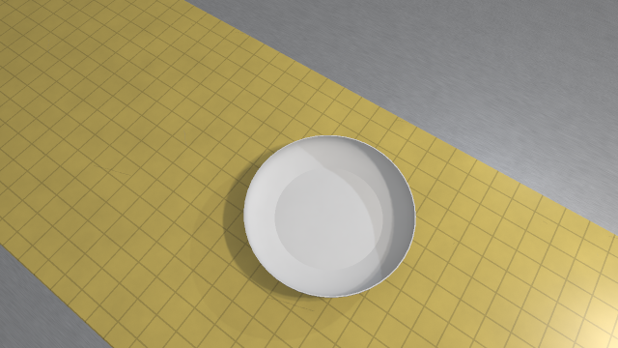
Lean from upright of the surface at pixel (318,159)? approx. 70°
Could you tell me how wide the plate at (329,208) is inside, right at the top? approx. 23.1cm
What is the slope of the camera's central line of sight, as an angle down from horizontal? approx. 64°
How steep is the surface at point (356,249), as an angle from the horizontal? approx. 0°
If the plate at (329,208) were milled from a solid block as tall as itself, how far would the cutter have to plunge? approx. 3.0cm
